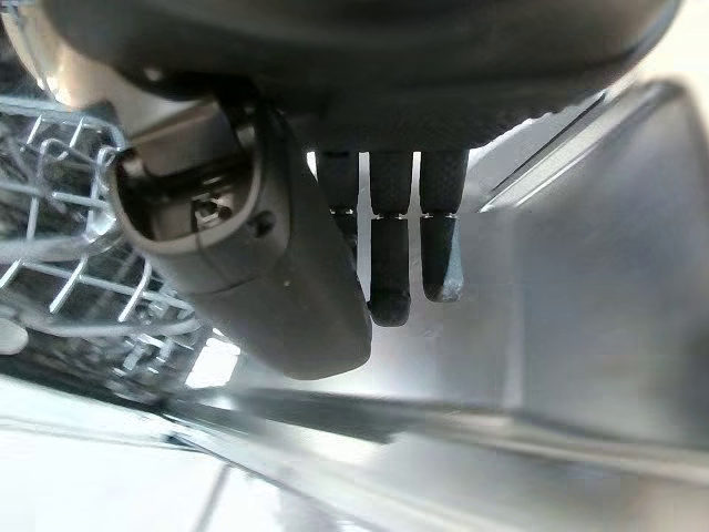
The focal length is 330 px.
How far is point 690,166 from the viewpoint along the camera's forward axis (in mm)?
185

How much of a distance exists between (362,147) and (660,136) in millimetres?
227

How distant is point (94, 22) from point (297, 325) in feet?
0.180

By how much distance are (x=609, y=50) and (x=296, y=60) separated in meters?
0.046

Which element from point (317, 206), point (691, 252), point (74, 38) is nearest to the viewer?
point (74, 38)

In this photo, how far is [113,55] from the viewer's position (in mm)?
42

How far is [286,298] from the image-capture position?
0.064 meters

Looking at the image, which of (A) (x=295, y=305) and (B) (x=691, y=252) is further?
(B) (x=691, y=252)

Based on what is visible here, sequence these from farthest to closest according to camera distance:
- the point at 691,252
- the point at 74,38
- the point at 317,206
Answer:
the point at 691,252, the point at 317,206, the point at 74,38

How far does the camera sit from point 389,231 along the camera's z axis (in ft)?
0.420

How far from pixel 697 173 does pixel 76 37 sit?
0.265 m

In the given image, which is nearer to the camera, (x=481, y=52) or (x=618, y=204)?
(x=481, y=52)

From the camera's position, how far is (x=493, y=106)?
0.063 meters

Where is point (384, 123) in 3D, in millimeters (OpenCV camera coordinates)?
(7, -32, 70)

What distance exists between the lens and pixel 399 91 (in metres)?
0.058

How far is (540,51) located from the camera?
49 mm

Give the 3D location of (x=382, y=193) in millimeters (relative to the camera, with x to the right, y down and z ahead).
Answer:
(11, -31, 122)

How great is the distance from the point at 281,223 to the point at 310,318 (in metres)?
0.026

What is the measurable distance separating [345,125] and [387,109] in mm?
10

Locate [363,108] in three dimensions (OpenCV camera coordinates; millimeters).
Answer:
(2, -32, 63)

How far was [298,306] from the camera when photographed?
2.66 inches

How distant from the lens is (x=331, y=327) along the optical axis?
3.09 inches

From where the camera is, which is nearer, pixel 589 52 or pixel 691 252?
pixel 589 52
